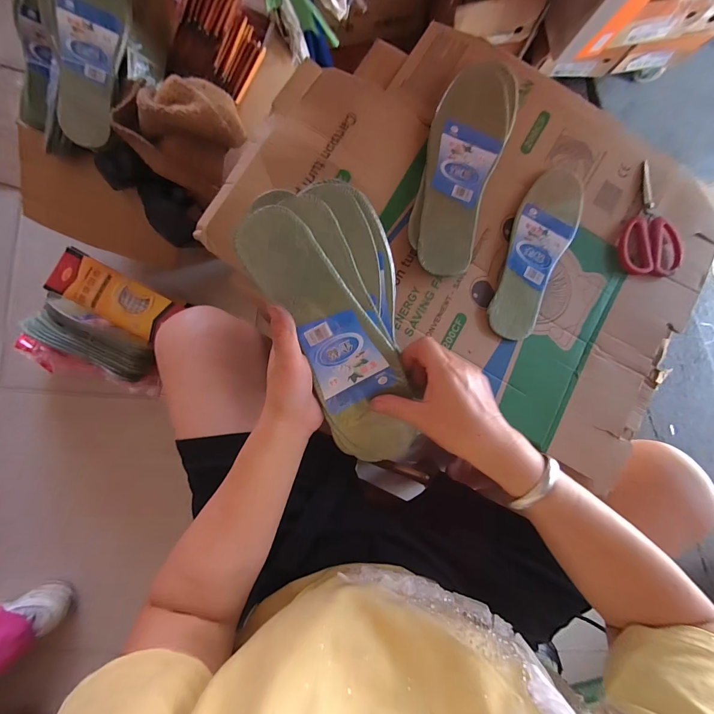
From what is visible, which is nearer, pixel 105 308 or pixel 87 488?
pixel 105 308

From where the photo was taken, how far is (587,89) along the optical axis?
3.029 feet

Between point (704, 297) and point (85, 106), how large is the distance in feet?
5.824

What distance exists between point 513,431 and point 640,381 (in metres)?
0.214

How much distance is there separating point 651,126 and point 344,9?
0.954m

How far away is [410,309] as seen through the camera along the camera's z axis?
39.3 cm

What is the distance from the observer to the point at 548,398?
0.395 m

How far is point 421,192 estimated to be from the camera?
1.308 feet

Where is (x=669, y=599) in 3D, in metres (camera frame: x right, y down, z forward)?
(0.232, 0.180, 0.252)

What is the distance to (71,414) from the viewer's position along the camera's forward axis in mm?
857

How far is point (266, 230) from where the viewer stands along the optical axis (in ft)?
0.919

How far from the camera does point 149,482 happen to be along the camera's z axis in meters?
0.996

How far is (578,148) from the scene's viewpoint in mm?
420

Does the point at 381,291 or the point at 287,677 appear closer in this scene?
the point at 287,677

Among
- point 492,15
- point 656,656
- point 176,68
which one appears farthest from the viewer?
point 492,15

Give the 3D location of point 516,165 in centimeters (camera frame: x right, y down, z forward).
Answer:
(19.4, -23.2, 41.1)

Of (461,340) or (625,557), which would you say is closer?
(625,557)

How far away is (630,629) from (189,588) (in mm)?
353

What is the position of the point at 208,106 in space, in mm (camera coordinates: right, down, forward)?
(-208, -350, 474)

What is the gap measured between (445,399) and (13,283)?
1.074m

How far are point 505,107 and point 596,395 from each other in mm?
362

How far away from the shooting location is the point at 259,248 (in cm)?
28.4

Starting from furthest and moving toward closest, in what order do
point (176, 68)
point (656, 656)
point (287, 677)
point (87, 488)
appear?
point (87, 488)
point (176, 68)
point (656, 656)
point (287, 677)
